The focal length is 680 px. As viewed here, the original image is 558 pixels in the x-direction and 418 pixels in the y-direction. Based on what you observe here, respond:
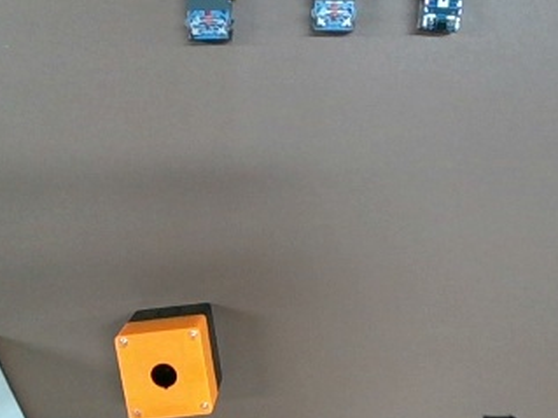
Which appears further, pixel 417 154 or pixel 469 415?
pixel 469 415

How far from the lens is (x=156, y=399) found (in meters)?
0.58

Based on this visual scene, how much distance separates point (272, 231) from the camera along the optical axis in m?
0.61

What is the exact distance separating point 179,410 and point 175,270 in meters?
0.12

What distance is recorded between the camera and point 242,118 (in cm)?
59.3

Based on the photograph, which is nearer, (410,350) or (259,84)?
(259,84)

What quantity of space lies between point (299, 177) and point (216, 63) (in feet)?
0.40

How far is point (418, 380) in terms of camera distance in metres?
0.63

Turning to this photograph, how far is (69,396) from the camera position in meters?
0.66

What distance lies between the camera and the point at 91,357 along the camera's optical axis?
2.127 feet

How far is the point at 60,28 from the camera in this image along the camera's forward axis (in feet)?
1.93

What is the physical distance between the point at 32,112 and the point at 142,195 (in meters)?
0.12

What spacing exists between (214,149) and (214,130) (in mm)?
17

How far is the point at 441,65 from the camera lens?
57.2cm

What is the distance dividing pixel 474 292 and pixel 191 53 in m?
0.33

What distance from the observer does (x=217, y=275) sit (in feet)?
2.05

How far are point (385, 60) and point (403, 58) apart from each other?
1.5 cm

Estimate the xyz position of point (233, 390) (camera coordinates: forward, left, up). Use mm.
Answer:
(647, 42, -171)

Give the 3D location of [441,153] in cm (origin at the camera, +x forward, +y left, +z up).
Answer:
(58.8, -14.4, 4.9)

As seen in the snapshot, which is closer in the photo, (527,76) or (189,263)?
(527,76)

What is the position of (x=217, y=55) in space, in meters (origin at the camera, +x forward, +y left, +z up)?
(0.583, 0.052, 0.133)
